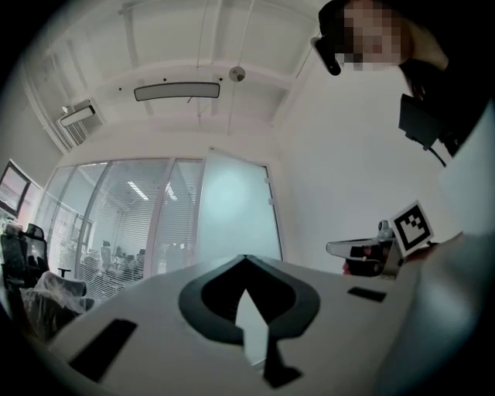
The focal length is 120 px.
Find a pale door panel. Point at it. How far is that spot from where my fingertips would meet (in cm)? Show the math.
Where the fingertips would meet: pixel (255, 250), depth ≈ 11.0 cm
Pale door panel: pixel (233, 208), depth ≈ 133.7 cm
Forward = object depth - fingertip depth = 133.7 - 11.0 = 122.7 cm
Right of the fingertips ≈ -17.2 cm
Down from the fingertips ≈ 7.5 cm
Distance = √(forward² + right² + down²) = √(122.7² + (-17.2)² + 7.5²) = 124.1 cm
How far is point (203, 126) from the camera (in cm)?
191.4
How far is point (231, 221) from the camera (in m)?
1.260
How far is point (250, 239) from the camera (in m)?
1.214
